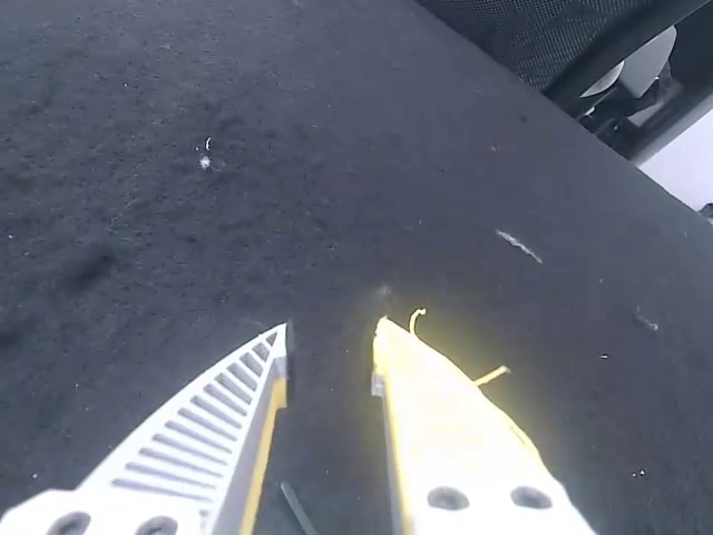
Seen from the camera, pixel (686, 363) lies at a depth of 0.307 meters.
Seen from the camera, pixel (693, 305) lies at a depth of 0.338 meters.
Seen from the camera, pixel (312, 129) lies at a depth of 0.283 meters.
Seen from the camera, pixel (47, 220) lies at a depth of 0.200 meters.
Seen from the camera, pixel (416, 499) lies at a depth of 0.071 meters.
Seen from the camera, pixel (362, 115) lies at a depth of 0.307 meters.
